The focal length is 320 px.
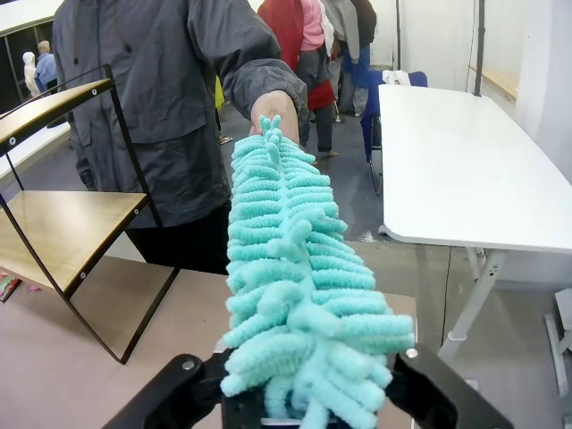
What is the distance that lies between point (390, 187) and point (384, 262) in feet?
3.331

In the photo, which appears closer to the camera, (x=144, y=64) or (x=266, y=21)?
(x=144, y=64)

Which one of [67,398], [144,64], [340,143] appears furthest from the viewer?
[340,143]

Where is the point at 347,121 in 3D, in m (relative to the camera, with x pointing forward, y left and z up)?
(3.177, -0.625, 1.045)

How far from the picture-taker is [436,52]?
8.986 feet

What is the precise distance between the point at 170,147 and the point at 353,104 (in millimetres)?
2886

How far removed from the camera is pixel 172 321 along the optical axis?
458 millimetres

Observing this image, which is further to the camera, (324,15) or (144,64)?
(324,15)

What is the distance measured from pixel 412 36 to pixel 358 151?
1.476m

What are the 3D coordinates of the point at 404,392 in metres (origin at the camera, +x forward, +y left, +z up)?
(0.089, -0.038, -0.055)

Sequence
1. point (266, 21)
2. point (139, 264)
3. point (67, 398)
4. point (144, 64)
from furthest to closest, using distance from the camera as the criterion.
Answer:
point (266, 21), point (139, 264), point (144, 64), point (67, 398)

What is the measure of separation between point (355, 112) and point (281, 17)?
5.122 ft

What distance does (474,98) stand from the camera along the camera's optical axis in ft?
4.048

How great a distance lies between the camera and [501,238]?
0.530 meters

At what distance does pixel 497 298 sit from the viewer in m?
1.264

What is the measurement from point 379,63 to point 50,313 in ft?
14.634

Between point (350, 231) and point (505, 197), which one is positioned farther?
point (350, 231)

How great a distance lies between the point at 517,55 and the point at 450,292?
2.452m

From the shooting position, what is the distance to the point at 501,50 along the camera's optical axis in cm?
228.1

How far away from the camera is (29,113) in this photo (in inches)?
10.55

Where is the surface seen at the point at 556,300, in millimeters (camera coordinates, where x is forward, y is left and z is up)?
(1163, -1345, -392)

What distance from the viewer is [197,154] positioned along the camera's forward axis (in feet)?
2.148

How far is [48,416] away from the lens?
0.314 m
